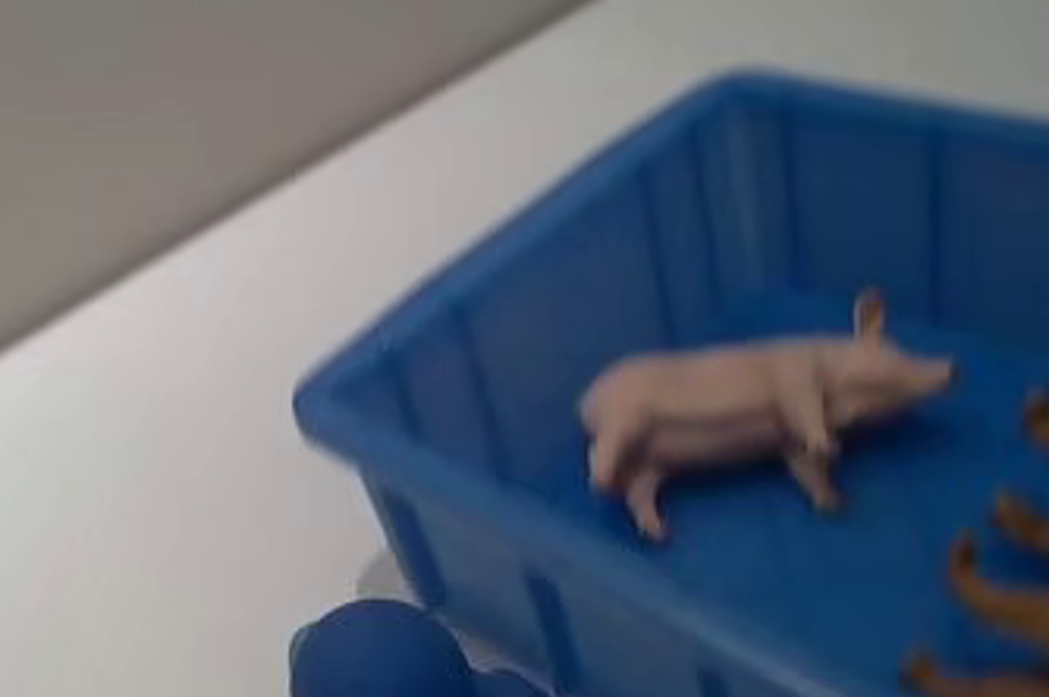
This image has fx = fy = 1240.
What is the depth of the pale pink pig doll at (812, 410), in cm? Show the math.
Physical size ~ 9.3 cm
Opposite edges: (592, 471), (952, 372)
Size in the image = sqrt((952 - 592)**2 + (471 - 372)**2) = 373 px
Depth = focal length * physical size / size in the image = 1240 * 9.3 / 373 = 30.9 cm
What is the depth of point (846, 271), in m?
0.361
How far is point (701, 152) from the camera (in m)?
0.354
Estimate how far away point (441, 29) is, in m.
0.566
